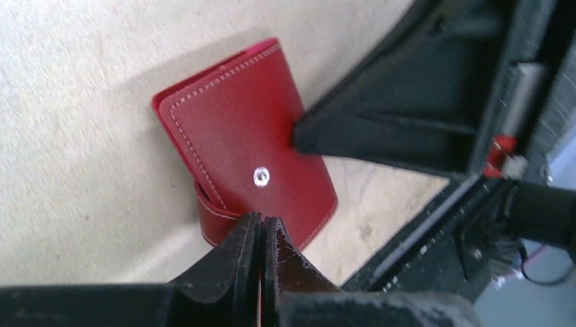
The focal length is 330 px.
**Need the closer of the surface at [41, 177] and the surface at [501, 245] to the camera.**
The surface at [41, 177]

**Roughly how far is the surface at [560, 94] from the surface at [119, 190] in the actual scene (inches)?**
7 inches

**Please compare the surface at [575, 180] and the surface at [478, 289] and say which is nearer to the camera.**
The surface at [478, 289]

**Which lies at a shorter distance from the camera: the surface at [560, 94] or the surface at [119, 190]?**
The surface at [560, 94]

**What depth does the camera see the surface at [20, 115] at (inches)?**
5 inches

